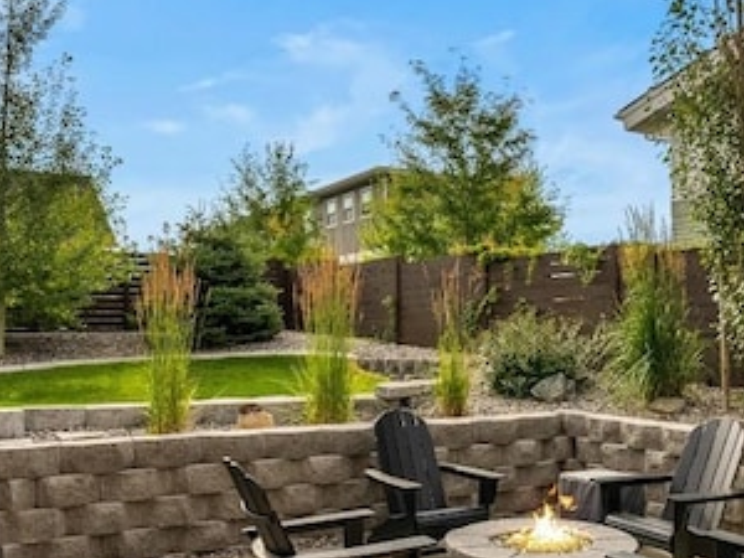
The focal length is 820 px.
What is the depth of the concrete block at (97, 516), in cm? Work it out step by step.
Endpoints: (68, 520), (125, 515)
Actual size ≈ 31.8 cm
Size in pixels = √((125 - 68)² + (520 - 515)²) = 57 px
Depth = focal length × actual size / size in pixels = 820 × 31.8 / 57 = 457.5 cm
